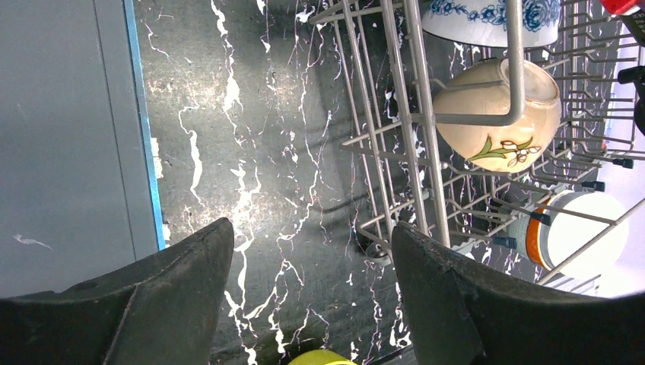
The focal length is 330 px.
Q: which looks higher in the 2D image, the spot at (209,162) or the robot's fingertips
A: The spot at (209,162)
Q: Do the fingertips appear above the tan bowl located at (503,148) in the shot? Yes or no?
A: No
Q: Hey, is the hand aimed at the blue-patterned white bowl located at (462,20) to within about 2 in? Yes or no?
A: No
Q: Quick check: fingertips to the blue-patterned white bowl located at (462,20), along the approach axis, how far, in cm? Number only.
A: 19.0
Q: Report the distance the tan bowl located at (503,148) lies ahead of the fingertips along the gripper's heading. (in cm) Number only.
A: 12.7
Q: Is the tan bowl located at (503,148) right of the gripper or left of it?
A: right
